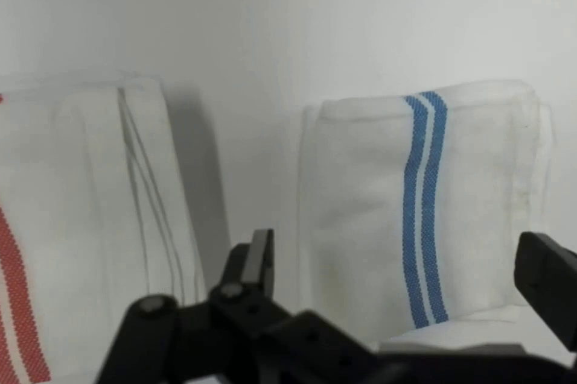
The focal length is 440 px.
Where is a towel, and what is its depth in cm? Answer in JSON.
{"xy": [423, 164], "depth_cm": 25.6}
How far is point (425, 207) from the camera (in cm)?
26.8
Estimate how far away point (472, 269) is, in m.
0.286
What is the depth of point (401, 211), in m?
0.262
